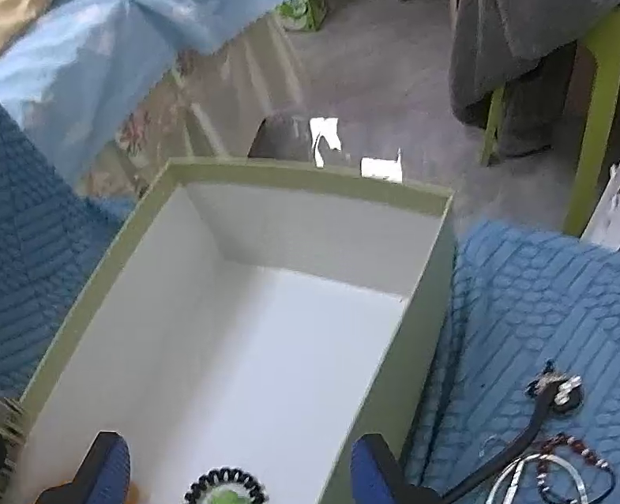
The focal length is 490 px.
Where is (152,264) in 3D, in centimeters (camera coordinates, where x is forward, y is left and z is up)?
(30.1, 10.1, -0.7)

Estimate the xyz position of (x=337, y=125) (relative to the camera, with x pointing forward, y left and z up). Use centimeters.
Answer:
(112.1, -7.0, 29.9)

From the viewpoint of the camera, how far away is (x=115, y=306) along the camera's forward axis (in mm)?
275

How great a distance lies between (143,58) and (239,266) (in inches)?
13.91

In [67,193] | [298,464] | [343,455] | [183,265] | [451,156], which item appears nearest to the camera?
[343,455]

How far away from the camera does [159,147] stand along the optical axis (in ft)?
2.04

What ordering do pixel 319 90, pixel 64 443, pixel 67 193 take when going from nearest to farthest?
pixel 64 443 < pixel 67 193 < pixel 319 90

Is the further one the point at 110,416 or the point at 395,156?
the point at 395,156

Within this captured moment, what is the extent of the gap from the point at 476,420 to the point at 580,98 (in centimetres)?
95.8

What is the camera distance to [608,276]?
1.044 feet

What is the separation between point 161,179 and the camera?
29.6 cm

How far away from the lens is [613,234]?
41.1 cm

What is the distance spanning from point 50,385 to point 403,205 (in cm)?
21.6

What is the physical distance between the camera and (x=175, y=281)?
0.33 metres

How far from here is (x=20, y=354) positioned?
0.35 meters

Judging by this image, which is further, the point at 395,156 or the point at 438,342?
the point at 395,156

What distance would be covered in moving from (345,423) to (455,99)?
0.79m

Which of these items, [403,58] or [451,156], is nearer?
[451,156]

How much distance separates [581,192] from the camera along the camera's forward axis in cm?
74.6

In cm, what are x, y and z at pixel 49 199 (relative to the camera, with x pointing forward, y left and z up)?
(41.2, 24.4, 5.6)

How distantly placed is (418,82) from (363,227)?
1.01 meters

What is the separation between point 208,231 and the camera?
1.155ft

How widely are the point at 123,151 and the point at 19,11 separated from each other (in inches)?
9.02
